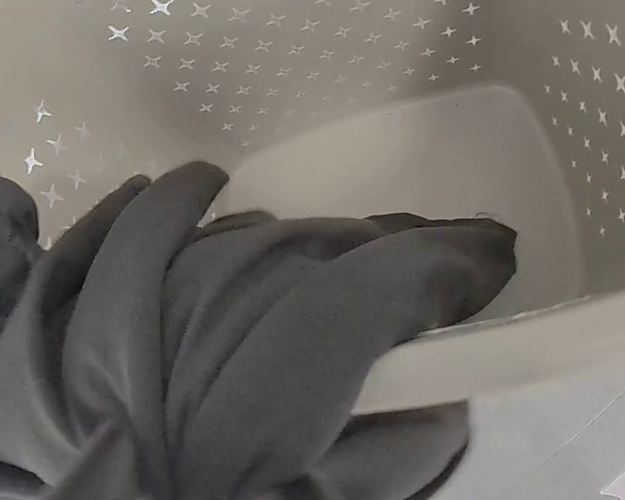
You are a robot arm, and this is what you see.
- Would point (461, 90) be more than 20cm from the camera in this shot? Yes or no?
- Yes.
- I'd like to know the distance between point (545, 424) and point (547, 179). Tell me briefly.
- Somewhere around 20cm.
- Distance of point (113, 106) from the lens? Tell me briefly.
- About 29cm.
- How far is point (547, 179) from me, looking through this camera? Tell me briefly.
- Somewhere near 36cm.
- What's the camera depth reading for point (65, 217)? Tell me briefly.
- Point (65, 217) sits about 26cm away.
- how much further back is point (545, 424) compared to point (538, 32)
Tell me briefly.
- That's about 5cm.
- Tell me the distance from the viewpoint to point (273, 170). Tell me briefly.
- Approximately 46cm.
